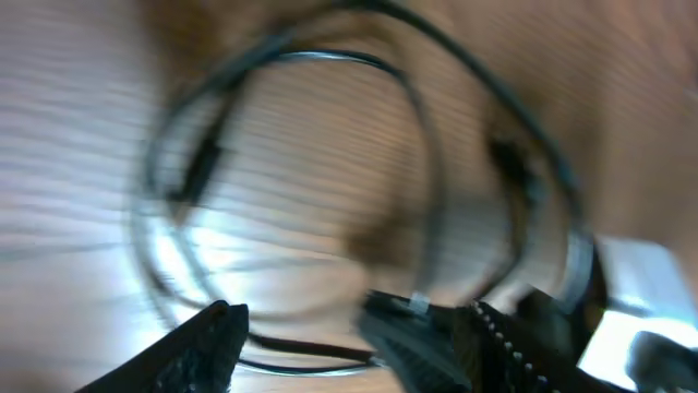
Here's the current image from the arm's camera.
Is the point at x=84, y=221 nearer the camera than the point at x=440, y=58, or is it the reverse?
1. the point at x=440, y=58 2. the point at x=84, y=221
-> 2. the point at x=84, y=221
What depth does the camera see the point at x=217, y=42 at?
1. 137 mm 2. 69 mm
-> 1. 137 mm
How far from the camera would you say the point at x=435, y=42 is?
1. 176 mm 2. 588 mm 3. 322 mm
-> 1. 176 mm
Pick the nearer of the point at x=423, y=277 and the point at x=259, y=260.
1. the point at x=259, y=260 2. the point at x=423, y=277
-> 1. the point at x=259, y=260
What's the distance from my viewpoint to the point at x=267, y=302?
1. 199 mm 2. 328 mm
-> 1. 199 mm
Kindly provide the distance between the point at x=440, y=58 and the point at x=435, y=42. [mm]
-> 9 mm.
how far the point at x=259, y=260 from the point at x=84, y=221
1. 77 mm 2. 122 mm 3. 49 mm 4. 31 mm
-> 1. 77 mm
